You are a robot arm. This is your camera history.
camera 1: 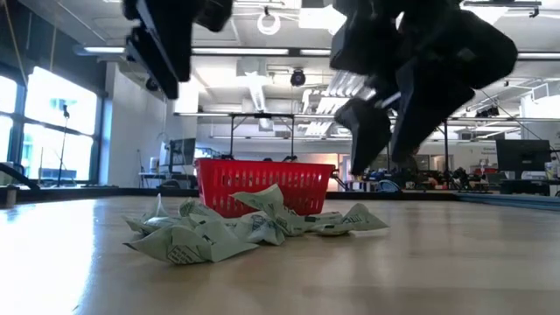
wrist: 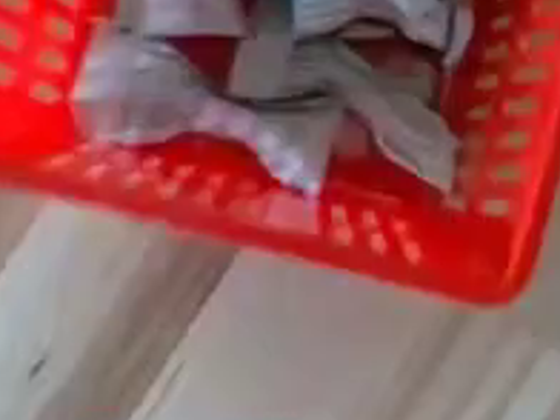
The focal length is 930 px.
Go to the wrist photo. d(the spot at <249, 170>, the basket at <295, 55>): 2.8 centimeters
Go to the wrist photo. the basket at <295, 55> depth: 21.4 centimeters
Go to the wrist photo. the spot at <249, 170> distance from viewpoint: 21.0 centimeters
